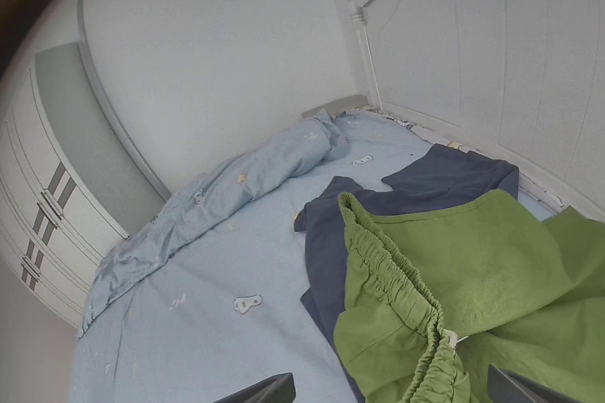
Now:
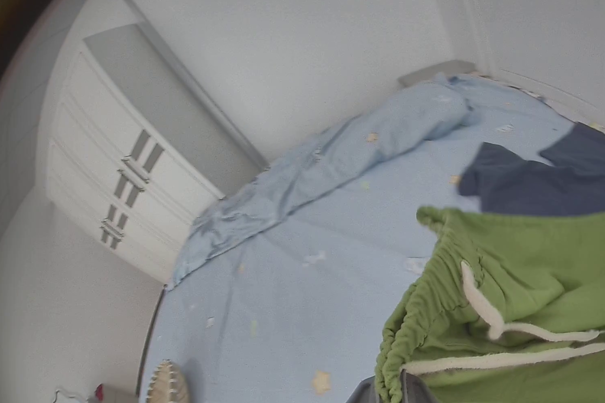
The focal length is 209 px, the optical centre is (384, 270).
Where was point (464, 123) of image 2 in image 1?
[328, 158]
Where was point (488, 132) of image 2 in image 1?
[347, 165]
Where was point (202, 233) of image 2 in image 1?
[103, 276]
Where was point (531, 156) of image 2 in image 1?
[372, 184]
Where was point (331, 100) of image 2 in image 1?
[237, 135]
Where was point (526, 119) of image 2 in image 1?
[388, 148]
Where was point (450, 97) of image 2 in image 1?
[317, 133]
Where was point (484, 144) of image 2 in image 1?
[334, 178]
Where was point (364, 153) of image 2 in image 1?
[232, 194]
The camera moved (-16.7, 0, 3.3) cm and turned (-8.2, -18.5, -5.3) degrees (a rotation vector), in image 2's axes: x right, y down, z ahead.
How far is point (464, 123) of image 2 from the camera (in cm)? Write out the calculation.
Match in image 1: (328, 158)
Lens distortion: too large to triangulate
Depth ~ 46.1 cm
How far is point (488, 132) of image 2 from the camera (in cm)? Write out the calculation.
Match in image 1: (347, 165)
Lens distortion: too large to triangulate
Depth ~ 41.9 cm
